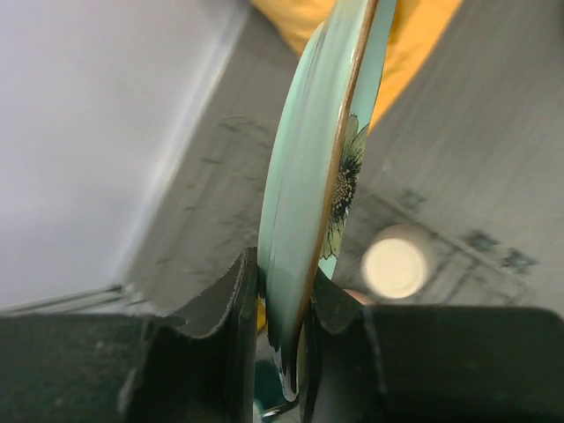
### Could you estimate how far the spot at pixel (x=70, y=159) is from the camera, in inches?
Roughly 19.9 inches.

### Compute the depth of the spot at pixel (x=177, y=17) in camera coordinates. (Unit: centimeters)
Roughly 52.3 centimeters.

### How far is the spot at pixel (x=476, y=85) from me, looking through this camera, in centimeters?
Roughly 43.6 centimeters.

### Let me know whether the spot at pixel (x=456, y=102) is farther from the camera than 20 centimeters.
Yes.

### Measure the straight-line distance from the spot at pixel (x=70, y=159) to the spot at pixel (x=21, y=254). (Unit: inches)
Roughly 6.5 inches.

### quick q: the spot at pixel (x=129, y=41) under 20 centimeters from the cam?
No.

